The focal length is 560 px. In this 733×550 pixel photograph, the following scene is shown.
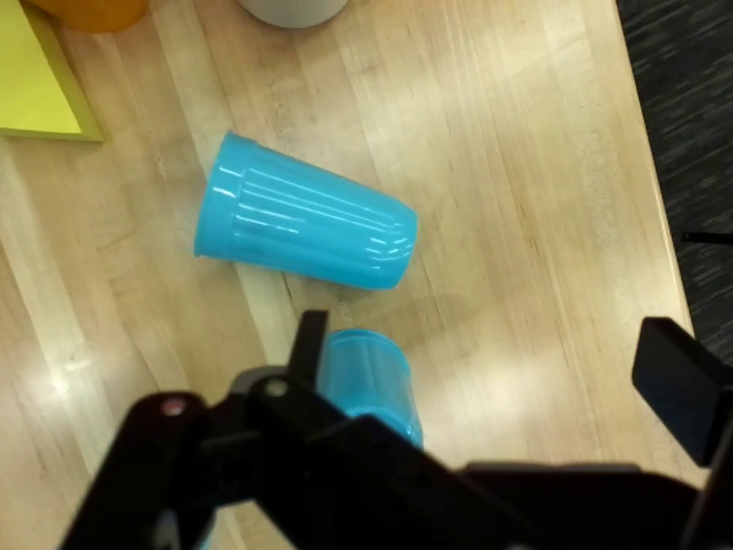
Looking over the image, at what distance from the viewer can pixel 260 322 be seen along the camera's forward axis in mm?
375

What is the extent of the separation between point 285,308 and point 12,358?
17.6 cm

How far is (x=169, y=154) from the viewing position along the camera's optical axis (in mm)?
368

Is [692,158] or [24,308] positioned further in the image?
[692,158]

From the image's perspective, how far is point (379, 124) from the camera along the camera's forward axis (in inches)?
14.78

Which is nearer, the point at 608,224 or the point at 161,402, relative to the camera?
the point at 161,402

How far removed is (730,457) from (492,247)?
30.1cm

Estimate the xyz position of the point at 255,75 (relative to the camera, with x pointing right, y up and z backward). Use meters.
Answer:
(-0.072, 0.131, -0.369)

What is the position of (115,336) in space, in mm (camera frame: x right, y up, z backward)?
(-163, -40, -370)

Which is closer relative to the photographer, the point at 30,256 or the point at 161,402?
the point at 161,402

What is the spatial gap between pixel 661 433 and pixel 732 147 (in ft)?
4.391

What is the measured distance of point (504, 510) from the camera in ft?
0.245

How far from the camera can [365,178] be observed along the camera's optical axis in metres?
0.377

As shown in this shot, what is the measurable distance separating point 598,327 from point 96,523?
0.372 m

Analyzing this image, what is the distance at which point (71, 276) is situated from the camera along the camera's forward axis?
0.367 m

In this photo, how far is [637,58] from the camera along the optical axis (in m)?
1.393

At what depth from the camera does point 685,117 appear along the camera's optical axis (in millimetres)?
1411
